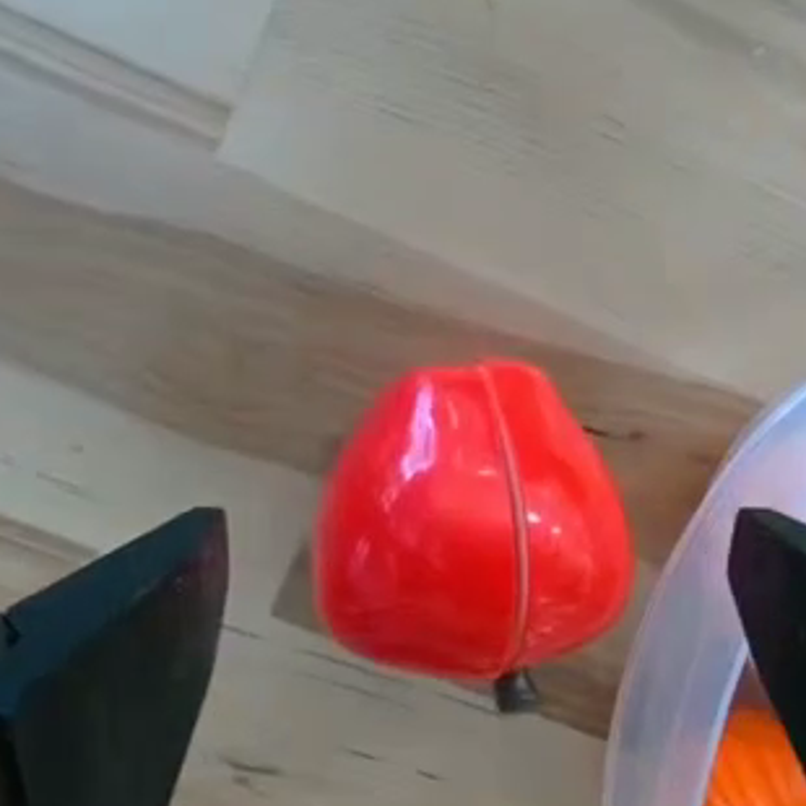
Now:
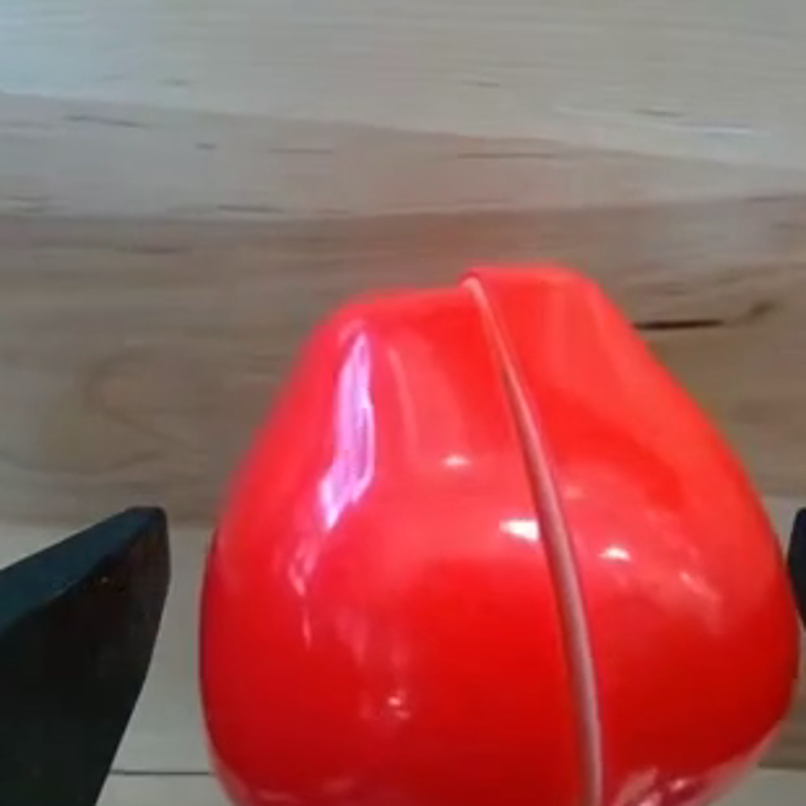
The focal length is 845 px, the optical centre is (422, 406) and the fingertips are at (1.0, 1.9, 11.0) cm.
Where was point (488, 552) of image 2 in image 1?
[484, 513]
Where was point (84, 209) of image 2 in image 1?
[276, 255]
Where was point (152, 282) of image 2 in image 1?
[299, 308]
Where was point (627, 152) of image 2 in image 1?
[568, 316]
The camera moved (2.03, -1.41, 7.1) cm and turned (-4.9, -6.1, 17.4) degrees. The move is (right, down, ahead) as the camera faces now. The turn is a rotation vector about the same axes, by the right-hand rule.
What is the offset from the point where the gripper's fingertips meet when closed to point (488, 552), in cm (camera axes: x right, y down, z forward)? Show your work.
Same point in image 1: (484, 513)
Lens distortion: small
With the camera's turn undone = (484, 513) rotated by (4.9, 6.1, -17.4) degrees = (592, 405)
Disparity in y = 405 - 552 = -147 px
Pixels from centre = 405 - 406 = -1 px
Depth = (focal length · move down - pixels from centre · move ahead) / disparity = (845 · (-1.41) - (-1) · 7.1) / (-147) = (-1191.45 - (-7.1)) / (-147) = -1184.35 / (-147) = 8.1 cm
Right of the camera = (x - centre x) · depth / focal length = (488 - 422) · 8.1 / 845 = 0.6 cm
Down from the camera = (y - centre y) · depth / focal length = (552 - 406) · 8.1 / 845 = 1.4 cm
Offset = (right, down, depth) - fingertips = (0.6, 1.4, 8.1) - (1.0, 1.9, 11.0) = (-0.4, -0.5, -2.9) cm
Would closing now pinch that exact spot? maybe
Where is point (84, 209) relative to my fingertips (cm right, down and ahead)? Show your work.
Same point in image 1: (276, 255)
Lens distortion: small
With the camera's turn undone = (276, 255) rotated by (4.9, 6.1, -17.4) degrees = (315, 221)
Disparity in x = 315 - 84 = 231 px
Pixels from centre = 315 - 422 = -107 px
Depth = (focal length · move right - pixels from centre · move ahead) / disparity = (845 · 2.03 - (-107) · 7.1) / 231 = (1715.35 - (-759.7)) / 231 = 2475.05 / 231 = 10.7 cm
Right of the camera = (x - centre x) · depth / focal length = (84 - 422) · 10.7 / 845 = -4.3 cm
Down from the camera = (y - centre y) · depth / focal length = (209 - 406) · 10.7 / 845 = -2.5 cm
Offset = (right, down, depth) - fingertips = (-4.3, -2.5, 10.7) - (1.0, 1.9, 11.0) = (-5.3, -4.4, -0.3) cm
Would closing now pinch that exact spot? no
